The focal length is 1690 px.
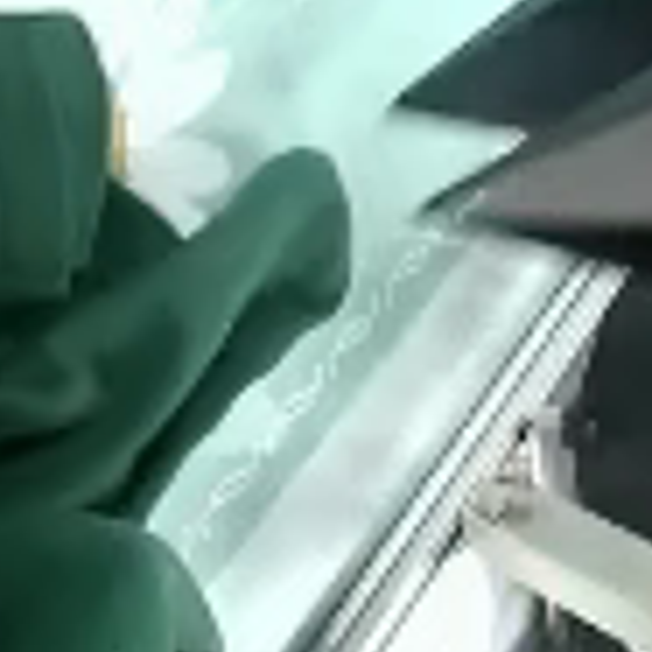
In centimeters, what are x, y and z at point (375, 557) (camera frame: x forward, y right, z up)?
(50.3, 1.5, -6.9)

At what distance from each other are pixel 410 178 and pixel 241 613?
5.37 inches

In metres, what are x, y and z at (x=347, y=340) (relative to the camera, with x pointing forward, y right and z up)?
(0.474, 0.006, -0.004)

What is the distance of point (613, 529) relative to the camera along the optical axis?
53.4 centimetres

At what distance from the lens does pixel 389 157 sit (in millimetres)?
482

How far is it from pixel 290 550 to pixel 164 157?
0.13 meters

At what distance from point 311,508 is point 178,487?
0.07 metres

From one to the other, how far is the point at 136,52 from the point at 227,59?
0.04 meters

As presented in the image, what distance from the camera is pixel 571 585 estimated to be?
20.50 inches

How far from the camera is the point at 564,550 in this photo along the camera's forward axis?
1.724ft

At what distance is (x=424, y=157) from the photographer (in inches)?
19.68

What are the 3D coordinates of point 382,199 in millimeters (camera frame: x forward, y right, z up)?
(482, 15, 35)

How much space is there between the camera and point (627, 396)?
1.945ft

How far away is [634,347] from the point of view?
0.60 m

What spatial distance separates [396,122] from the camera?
0.48 meters

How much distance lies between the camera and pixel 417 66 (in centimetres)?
49.1

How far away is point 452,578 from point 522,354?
3.06 inches
